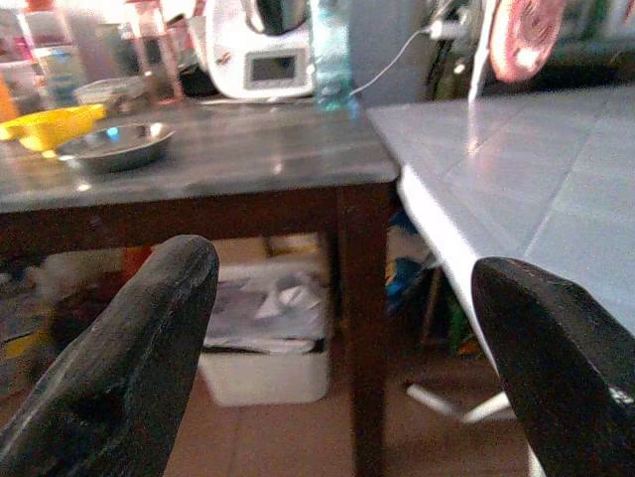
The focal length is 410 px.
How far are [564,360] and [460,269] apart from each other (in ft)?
0.832

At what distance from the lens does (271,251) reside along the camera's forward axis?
110.9 centimetres

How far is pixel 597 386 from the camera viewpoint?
6.1 cm

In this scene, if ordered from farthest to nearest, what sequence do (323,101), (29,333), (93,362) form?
1. (29,333)
2. (323,101)
3. (93,362)

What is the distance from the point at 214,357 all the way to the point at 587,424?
95.4cm

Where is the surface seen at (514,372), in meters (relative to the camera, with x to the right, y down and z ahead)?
(0.040, 0.029, 0.084)

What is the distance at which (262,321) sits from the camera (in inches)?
36.68

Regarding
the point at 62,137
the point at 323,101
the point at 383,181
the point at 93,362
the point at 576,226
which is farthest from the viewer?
the point at 323,101

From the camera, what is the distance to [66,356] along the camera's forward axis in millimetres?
61

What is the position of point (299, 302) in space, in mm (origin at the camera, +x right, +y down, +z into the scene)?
(-54, 157, 949)

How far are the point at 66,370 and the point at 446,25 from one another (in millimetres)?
907

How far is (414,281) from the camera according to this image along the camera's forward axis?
916mm

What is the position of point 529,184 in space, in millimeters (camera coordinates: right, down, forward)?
(205, -50, 396)

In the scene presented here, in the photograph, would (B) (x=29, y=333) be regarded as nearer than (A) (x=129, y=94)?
No

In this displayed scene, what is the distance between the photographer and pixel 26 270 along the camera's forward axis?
1.123 m

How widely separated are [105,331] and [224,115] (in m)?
0.773

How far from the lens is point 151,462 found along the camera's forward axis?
0.067 m

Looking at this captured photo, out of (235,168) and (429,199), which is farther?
(235,168)

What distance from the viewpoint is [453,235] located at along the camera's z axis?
0.328 meters

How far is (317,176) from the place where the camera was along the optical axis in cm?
47.6

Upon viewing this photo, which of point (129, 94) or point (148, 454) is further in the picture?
point (129, 94)

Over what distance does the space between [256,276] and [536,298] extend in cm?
101.2

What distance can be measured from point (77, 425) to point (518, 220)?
344 mm
